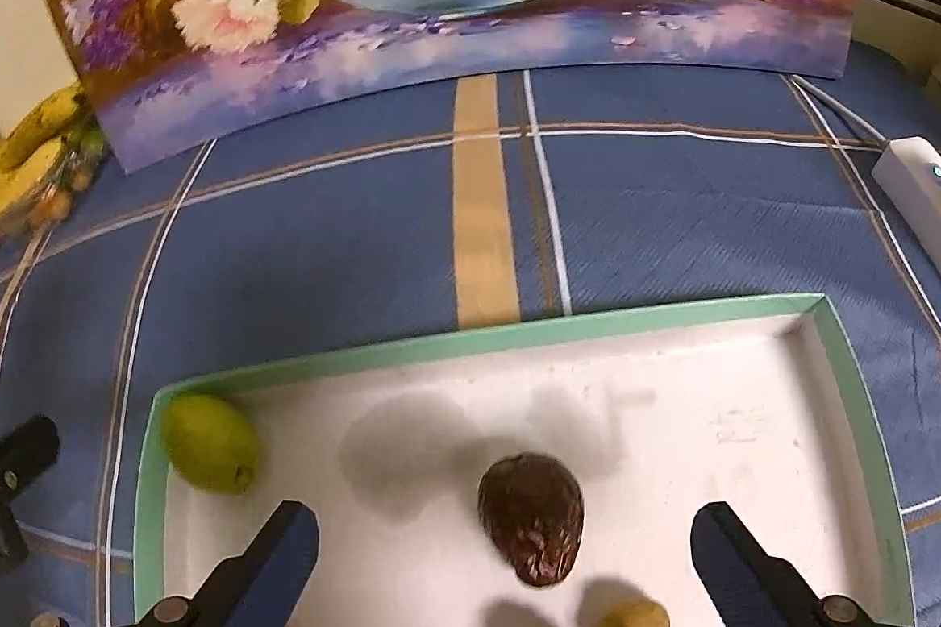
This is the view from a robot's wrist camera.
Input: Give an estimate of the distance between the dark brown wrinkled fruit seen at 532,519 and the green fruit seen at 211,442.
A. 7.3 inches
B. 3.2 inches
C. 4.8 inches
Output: C
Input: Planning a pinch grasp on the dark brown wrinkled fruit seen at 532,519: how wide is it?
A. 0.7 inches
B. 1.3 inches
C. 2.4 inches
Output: B
